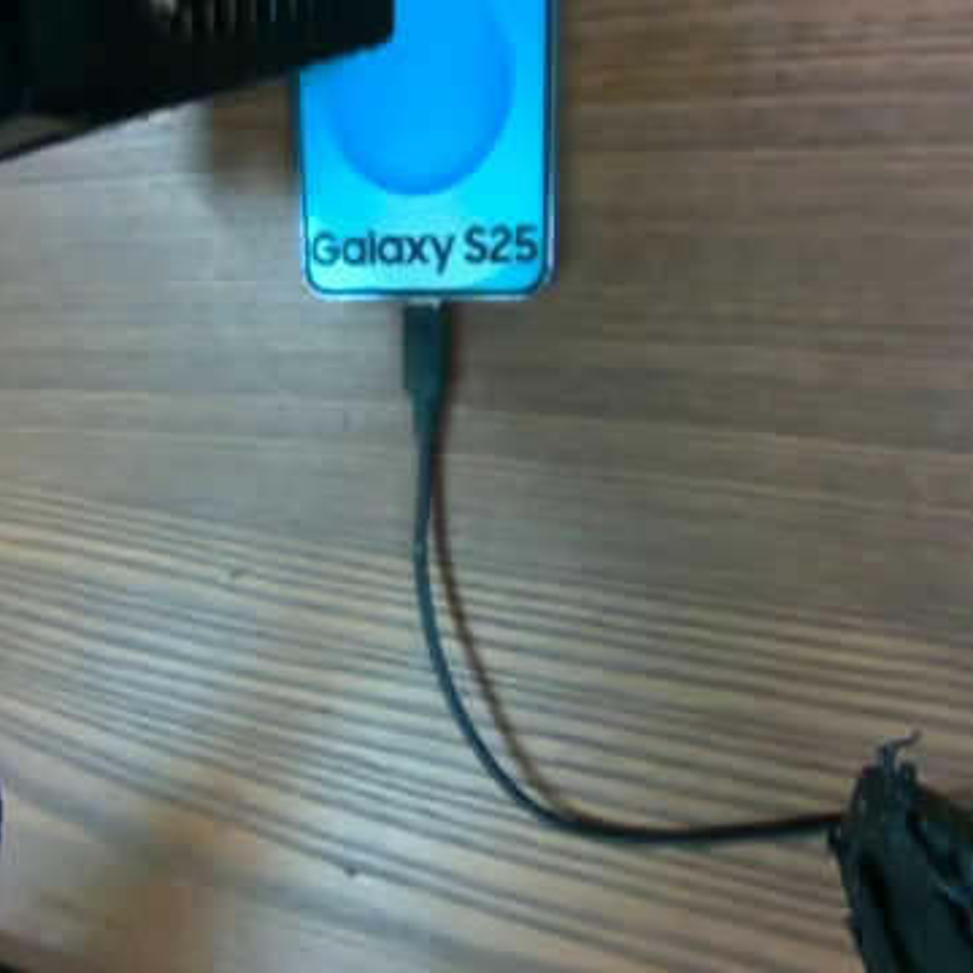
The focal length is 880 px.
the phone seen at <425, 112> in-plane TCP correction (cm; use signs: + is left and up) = +0.0, +6.5
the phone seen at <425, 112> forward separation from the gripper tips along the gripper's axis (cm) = 16.0
